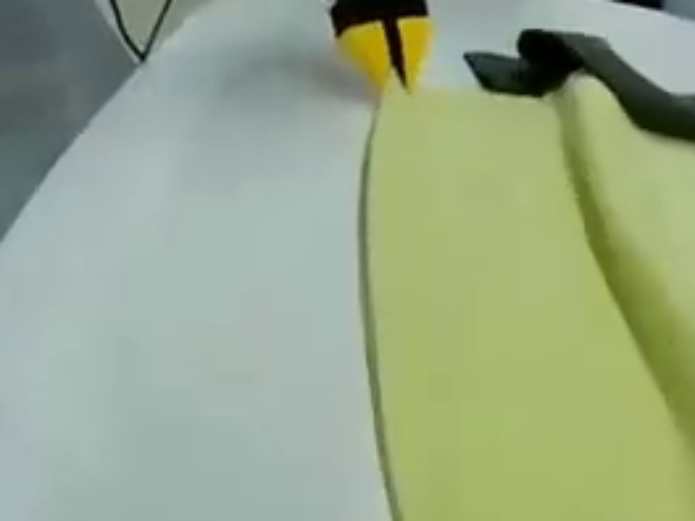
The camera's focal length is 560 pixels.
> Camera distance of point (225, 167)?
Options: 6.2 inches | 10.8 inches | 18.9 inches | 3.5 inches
10.8 inches
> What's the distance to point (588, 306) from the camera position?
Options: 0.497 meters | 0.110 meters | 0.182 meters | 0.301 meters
0.182 meters
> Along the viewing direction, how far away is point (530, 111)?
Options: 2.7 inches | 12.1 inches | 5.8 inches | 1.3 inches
12.1 inches
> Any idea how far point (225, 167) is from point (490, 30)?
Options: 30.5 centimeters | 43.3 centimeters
30.5 centimeters
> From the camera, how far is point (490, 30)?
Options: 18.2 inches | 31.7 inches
18.2 inches
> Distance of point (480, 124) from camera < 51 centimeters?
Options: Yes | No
Yes
